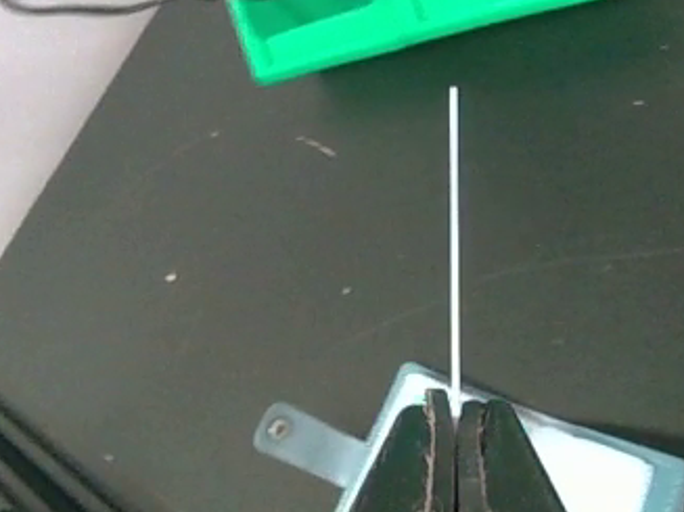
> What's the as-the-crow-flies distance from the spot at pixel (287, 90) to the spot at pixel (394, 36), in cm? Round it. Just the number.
12
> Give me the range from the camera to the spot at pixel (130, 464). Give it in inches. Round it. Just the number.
19
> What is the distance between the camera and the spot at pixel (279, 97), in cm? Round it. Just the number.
57
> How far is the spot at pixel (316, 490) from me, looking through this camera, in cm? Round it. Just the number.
40
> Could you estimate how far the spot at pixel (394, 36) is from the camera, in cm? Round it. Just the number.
46
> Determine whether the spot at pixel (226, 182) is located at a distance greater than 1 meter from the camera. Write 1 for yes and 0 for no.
0
